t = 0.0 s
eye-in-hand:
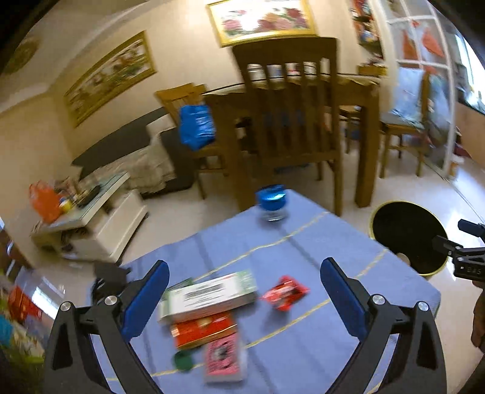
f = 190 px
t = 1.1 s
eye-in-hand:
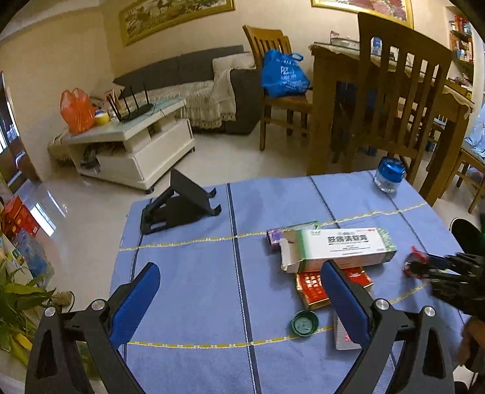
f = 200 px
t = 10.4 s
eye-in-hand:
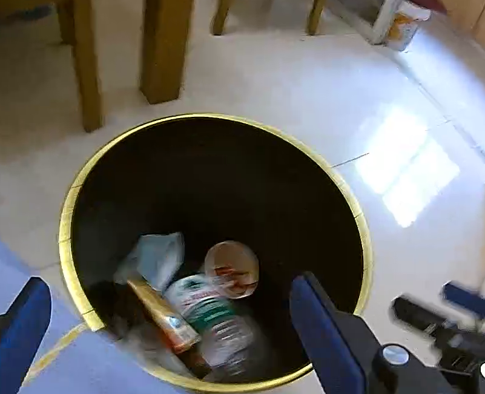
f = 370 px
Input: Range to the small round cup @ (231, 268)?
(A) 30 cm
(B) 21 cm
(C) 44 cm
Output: C
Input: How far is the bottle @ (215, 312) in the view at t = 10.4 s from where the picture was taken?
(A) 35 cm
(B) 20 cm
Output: A
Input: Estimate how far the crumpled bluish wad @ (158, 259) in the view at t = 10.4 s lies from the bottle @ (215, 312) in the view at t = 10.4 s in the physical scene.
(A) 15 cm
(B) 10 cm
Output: B
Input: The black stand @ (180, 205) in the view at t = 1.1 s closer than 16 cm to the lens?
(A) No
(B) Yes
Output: A
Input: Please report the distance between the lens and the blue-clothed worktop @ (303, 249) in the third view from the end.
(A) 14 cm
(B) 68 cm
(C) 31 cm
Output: C
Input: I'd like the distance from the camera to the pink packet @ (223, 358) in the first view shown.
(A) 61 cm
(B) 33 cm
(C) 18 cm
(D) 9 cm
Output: C
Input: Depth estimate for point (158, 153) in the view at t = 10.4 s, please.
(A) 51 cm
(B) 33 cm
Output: B
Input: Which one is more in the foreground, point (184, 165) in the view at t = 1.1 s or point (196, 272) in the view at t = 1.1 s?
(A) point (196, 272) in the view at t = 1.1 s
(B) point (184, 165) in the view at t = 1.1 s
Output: A
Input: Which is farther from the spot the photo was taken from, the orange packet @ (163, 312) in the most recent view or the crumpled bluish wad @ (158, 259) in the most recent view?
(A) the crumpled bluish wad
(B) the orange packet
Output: A
